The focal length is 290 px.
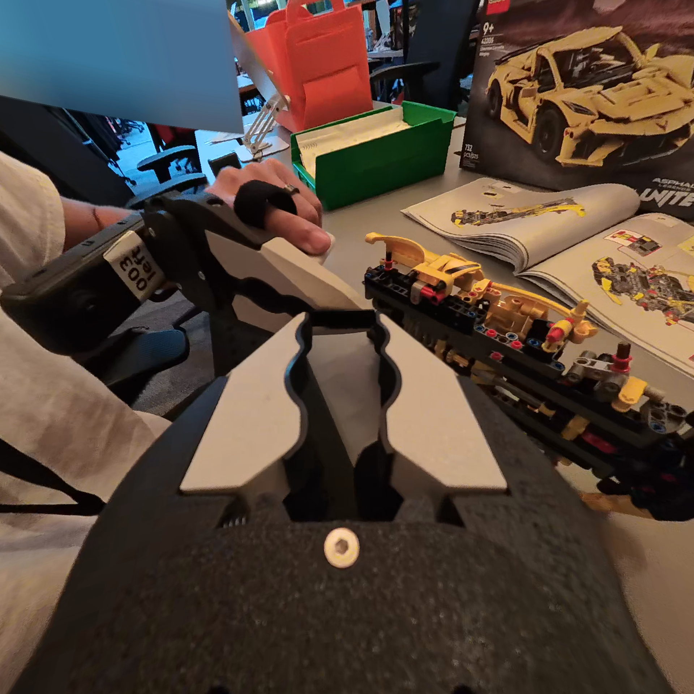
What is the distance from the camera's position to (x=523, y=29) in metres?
0.42

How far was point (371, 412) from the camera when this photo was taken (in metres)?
0.28

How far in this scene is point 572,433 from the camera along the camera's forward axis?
0.582ft

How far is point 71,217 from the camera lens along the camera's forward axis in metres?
0.30

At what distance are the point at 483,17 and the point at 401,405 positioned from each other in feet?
2.24

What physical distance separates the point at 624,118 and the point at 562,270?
0.25m

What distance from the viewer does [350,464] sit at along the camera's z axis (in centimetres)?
23.0

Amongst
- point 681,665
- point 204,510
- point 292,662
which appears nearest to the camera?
point 292,662

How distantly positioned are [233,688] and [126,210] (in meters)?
0.45

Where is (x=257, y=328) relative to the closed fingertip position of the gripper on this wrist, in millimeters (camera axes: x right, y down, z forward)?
(-60, 2, 46)

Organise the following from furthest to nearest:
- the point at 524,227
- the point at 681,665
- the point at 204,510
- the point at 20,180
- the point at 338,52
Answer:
the point at 338,52 > the point at 524,227 > the point at 20,180 > the point at 681,665 > the point at 204,510

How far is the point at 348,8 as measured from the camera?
0.81 metres

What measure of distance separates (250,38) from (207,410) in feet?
4.46

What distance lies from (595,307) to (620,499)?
0.681ft

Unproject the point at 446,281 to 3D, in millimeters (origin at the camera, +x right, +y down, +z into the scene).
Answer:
(67, -44, 194)

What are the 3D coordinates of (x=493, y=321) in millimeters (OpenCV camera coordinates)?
(123, -21, 244)

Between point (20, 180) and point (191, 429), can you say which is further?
point (20, 180)

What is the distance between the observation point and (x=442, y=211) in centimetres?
50.4

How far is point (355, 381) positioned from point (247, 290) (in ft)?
0.52

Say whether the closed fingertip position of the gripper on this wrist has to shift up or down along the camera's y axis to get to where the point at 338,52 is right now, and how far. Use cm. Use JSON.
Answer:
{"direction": "up", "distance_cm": 85.7}

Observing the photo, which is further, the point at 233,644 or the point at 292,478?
the point at 292,478

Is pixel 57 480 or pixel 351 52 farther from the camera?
pixel 351 52

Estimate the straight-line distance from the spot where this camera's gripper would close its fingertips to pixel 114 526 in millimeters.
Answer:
117

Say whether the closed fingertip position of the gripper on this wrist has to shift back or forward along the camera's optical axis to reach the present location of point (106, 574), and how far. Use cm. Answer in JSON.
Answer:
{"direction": "back", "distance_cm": 10.2}

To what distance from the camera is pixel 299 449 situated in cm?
7.1

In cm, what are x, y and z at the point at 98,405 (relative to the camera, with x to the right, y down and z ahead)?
(-20.5, 4.8, 24.0)

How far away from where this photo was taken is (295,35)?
79.4 cm
